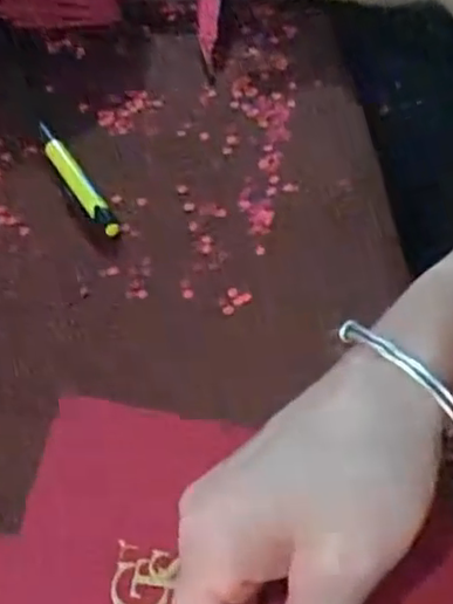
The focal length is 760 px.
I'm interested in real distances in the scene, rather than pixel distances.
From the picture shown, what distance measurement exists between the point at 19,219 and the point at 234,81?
0.502 ft

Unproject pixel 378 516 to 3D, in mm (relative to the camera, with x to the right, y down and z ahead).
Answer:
(42, 59, 204)

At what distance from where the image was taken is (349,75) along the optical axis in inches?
17.83

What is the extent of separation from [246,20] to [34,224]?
0.191m

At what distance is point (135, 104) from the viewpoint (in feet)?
1.487

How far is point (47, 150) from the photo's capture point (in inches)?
17.01

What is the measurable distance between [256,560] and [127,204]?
24.7cm

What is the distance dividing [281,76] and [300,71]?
0.040 feet

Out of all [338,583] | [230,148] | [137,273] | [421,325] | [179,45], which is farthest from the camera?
[179,45]

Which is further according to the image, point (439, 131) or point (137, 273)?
point (439, 131)

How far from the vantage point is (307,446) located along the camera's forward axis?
0.681 feet

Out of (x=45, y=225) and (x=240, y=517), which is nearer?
(x=240, y=517)

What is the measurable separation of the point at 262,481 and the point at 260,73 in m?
0.326

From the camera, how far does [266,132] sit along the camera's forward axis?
1.455ft

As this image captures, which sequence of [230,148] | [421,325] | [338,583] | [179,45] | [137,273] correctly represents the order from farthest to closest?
[179,45]
[230,148]
[137,273]
[421,325]
[338,583]

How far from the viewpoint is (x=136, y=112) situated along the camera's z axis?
45.1 cm

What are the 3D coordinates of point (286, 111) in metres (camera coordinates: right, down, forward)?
(0.035, -0.109, 0.450)

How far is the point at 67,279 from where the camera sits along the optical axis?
1.260 feet

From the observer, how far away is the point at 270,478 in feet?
0.680

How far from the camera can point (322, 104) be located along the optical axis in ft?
1.484

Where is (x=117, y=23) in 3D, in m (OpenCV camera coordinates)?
(-0.065, -0.167, 0.475)

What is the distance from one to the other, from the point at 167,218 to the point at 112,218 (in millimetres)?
29
